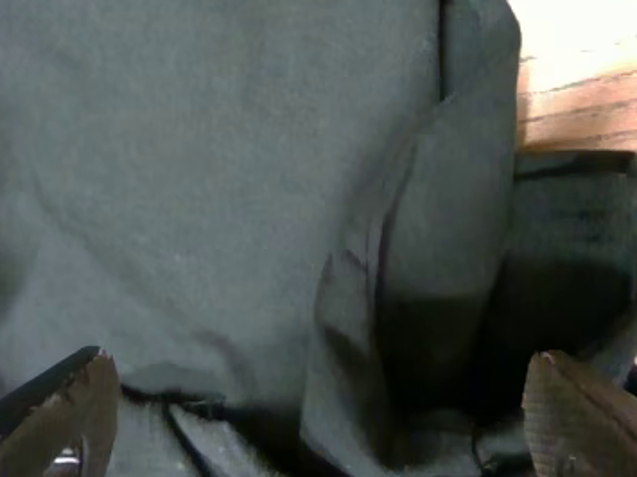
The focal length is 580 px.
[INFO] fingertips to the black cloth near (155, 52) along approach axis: 14.0 cm.
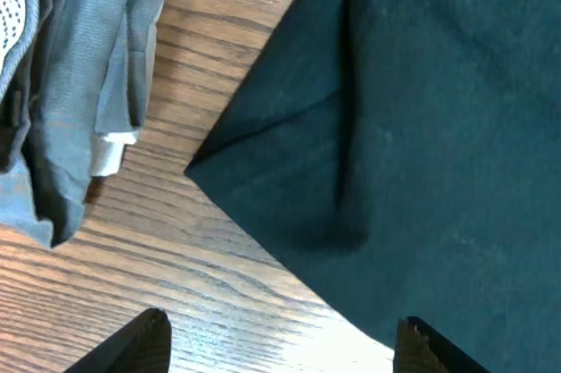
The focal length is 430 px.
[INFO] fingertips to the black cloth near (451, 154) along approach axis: 9.5 cm.
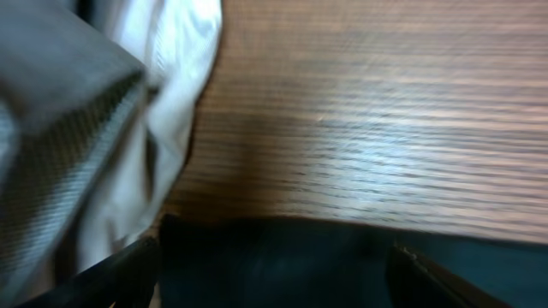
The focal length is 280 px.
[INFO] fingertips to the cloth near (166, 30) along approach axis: 4.2 cm.
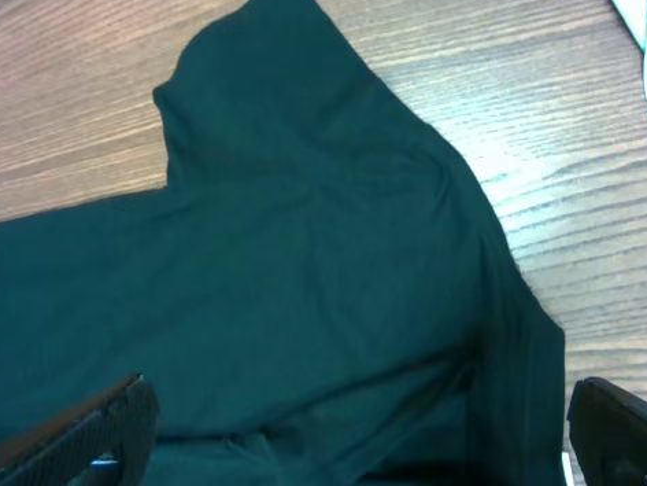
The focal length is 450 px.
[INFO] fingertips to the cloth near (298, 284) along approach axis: 21.3 cm.
